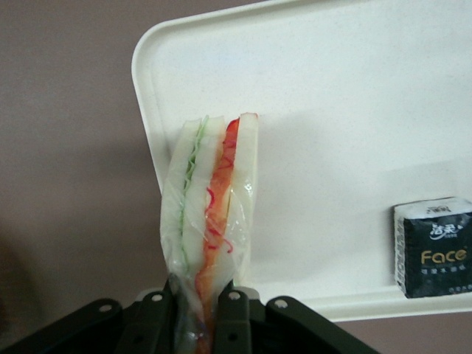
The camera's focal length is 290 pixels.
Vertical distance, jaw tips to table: 9.2 cm.
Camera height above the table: 23.1 cm.
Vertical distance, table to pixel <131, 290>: 0.0 cm.
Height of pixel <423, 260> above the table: 3.4 cm.
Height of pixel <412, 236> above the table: 3.1 cm.
